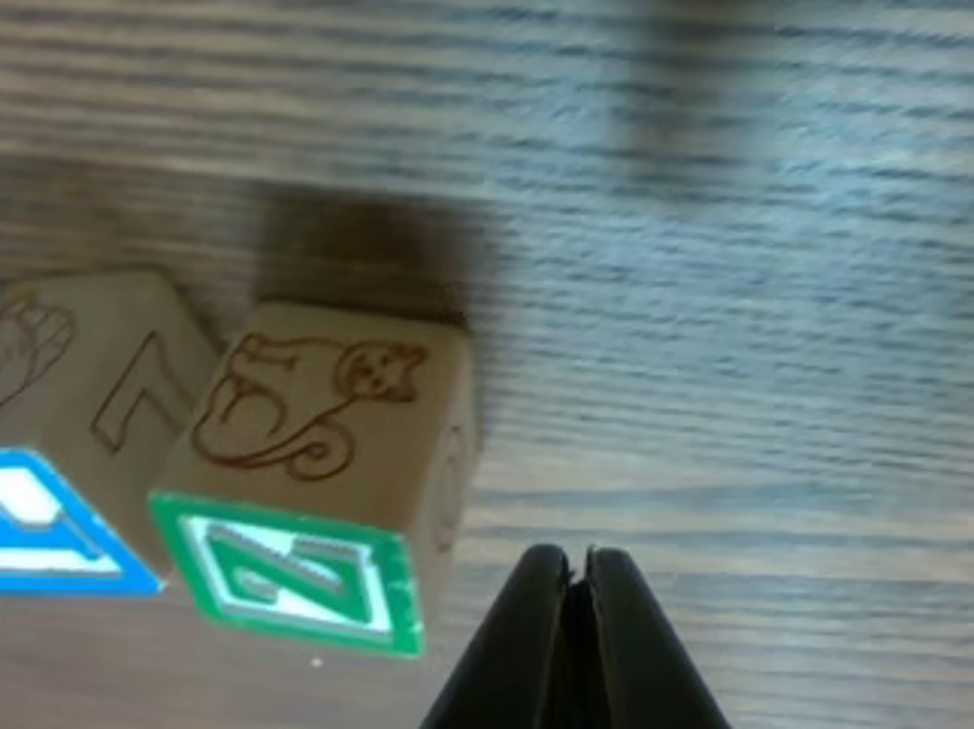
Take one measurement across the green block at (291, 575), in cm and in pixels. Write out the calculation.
Real size ≈ 2.9 cm
Edge pixels: (173, 556), (415, 596)
Size in pixels = √((415 − 173)² + (596 − 556)²) = 245 px
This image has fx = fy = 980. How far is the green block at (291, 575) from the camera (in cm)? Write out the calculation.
Depth = focal length × real size / size in pixels = 980 × 2.9 / 245 = 11.6 cm
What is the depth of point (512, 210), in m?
0.112
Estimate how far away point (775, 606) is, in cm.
16.0
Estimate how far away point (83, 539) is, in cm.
11.6
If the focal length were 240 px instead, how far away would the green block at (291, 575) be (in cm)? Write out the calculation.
Depth = focal length × real size / size in pixels = 240 × 2.9 / 245 = 2.8 cm
